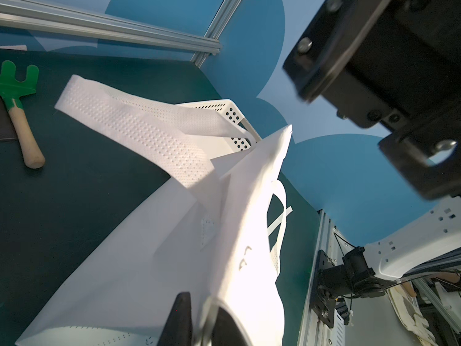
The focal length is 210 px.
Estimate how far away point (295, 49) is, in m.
0.131
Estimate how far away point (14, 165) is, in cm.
25.9
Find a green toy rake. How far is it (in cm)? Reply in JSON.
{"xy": [2, 84], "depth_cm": 28.7}
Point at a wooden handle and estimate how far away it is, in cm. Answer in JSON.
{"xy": [33, 157], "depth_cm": 25.8}
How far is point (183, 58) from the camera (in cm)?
68.5
